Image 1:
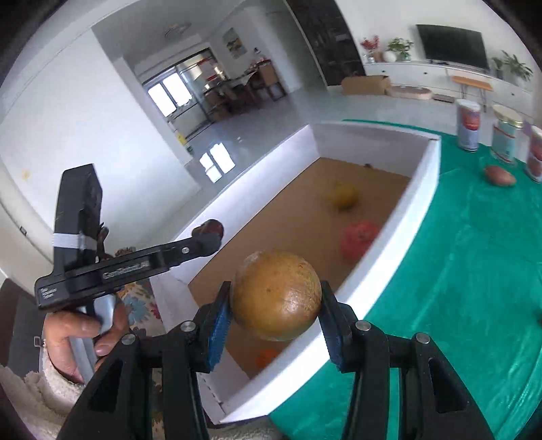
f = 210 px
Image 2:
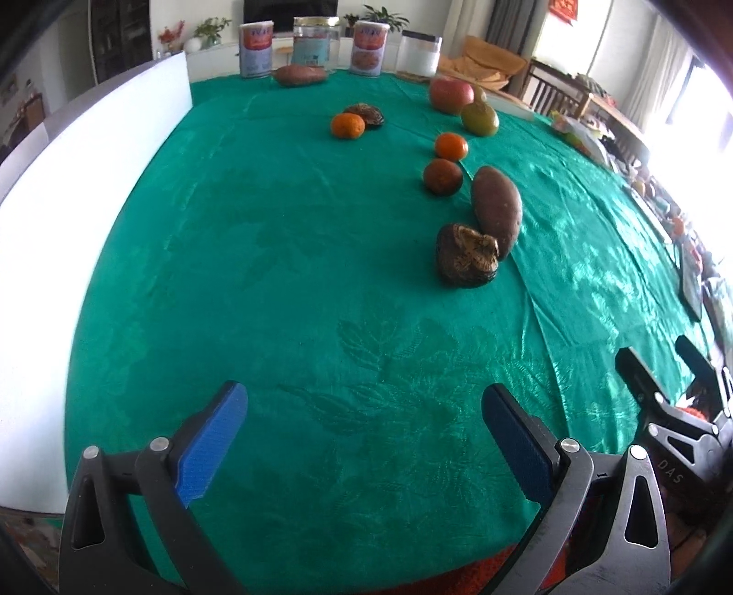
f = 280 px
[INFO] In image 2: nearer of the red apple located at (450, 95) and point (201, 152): Point (201, 152)
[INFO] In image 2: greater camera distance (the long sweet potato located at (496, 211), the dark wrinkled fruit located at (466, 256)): The long sweet potato
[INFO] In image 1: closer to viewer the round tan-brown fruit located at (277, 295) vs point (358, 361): Point (358, 361)
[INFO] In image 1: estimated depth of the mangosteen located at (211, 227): 182 millimeters
